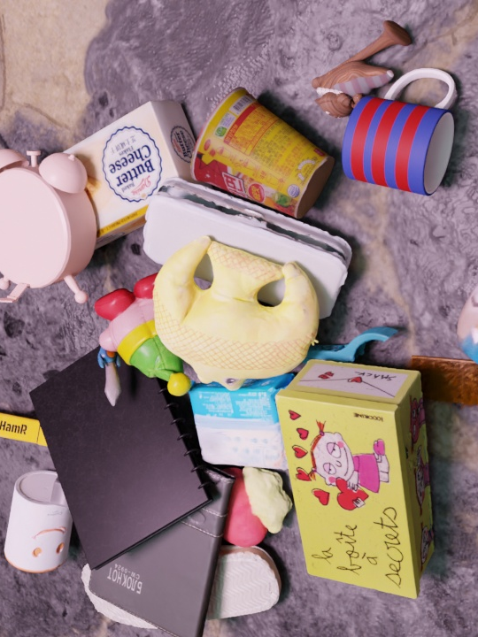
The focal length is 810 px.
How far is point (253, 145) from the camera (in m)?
0.733
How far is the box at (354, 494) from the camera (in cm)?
78.5
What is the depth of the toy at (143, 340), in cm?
88.7
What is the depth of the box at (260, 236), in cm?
81.1
